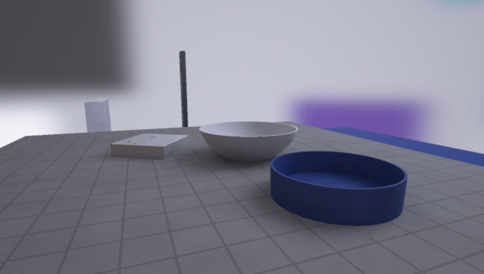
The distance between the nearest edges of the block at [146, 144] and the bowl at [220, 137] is 0.05 metres.
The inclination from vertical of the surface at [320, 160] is 1°.
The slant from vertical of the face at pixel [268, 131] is 30°.
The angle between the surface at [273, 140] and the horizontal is 69°.
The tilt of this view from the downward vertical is 79°.
